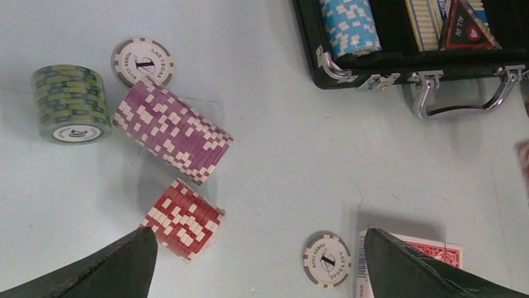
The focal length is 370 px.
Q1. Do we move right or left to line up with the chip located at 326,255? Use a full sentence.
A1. To grasp the chip located at 326,255, the jaws have to slide right.

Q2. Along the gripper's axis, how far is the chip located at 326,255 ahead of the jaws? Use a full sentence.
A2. To be level with the chip located at 326,255, the gripper must still advance 0.060 m.

